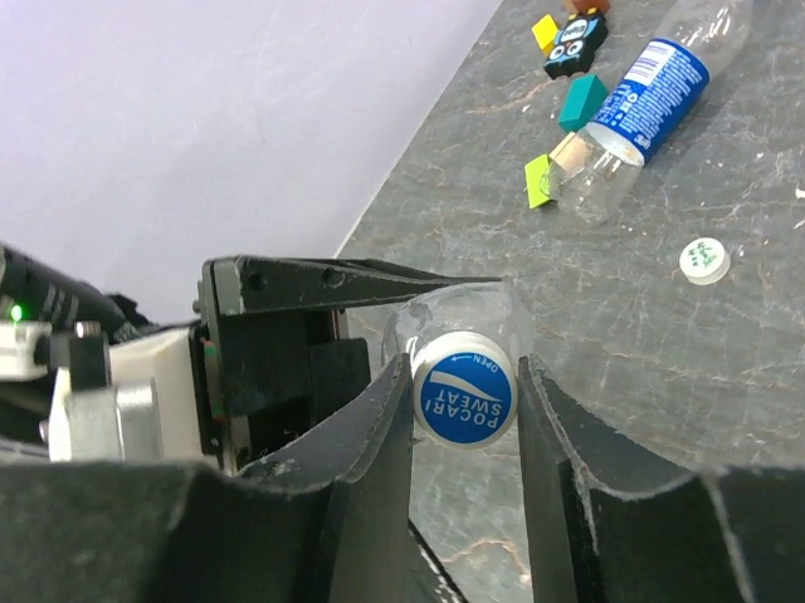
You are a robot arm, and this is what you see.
Projected onto the approach axis, the distance from the fingertips to the bottle near (705, 30) comes to 324 mm.
Along where the gripper points, the separation between its tips and the label near (652, 99) is 282 mm.
From the hand's current position, the label near (652, 99) is to the right.
Looking down the gripper's axis, the fingertips are behind the small white cap near (705, 256) by 167 mm.
Lining my fingers up with the bottle near (705, 30) takes a sideways move of 171 mm right.
Measured against the claw, the small white cap near (705, 256) lies right.
